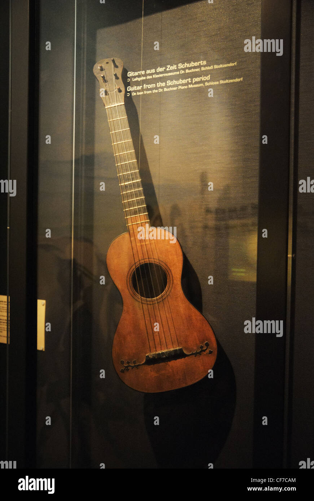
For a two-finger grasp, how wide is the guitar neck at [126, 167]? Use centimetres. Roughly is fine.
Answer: 6 cm
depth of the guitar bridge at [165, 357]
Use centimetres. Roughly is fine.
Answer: 139 cm
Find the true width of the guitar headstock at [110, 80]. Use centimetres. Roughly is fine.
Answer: 6 cm
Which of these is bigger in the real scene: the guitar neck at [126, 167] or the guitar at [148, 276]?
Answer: the guitar
